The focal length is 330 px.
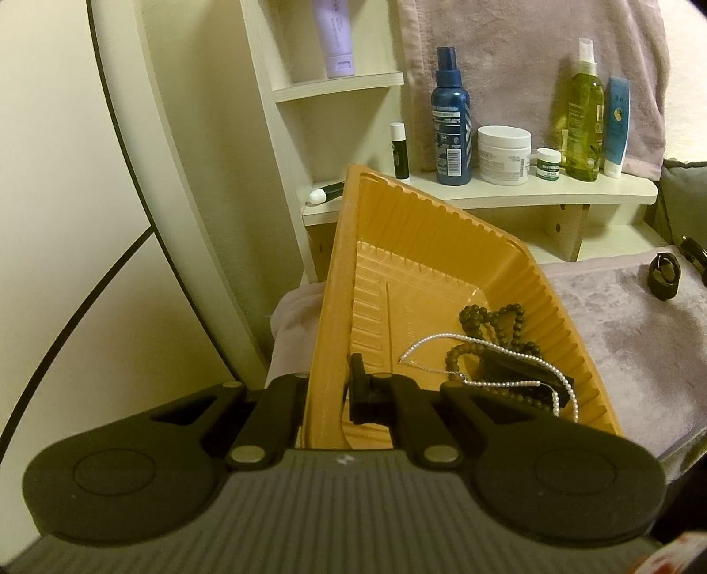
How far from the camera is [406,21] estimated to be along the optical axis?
0.878 feet

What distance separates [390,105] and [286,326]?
0.276m

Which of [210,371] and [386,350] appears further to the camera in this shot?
[210,371]

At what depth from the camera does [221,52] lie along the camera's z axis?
0.301 metres

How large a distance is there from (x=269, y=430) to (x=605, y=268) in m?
0.437

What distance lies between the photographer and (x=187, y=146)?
37.2 centimetres

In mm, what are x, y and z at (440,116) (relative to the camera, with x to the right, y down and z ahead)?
(96, -167, 297)

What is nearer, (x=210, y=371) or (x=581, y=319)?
(x=581, y=319)

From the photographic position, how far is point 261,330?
57.6 centimetres

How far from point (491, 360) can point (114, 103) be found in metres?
0.485

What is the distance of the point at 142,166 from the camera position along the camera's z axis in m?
0.341

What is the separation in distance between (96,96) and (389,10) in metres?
0.349

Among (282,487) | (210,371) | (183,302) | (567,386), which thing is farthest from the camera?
(210,371)

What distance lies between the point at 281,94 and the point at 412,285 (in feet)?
0.684

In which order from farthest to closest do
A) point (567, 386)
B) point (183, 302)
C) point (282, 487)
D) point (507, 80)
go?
point (183, 302)
point (507, 80)
point (567, 386)
point (282, 487)

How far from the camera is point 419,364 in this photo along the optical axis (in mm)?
222

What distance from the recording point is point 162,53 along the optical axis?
288mm

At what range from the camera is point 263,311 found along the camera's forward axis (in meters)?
0.553

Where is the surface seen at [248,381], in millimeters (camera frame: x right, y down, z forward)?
(-195, 201, 610)

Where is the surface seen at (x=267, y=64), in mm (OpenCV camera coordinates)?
(-71, -192, 242)

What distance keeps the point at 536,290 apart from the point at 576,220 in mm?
148

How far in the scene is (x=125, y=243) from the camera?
0.335 metres
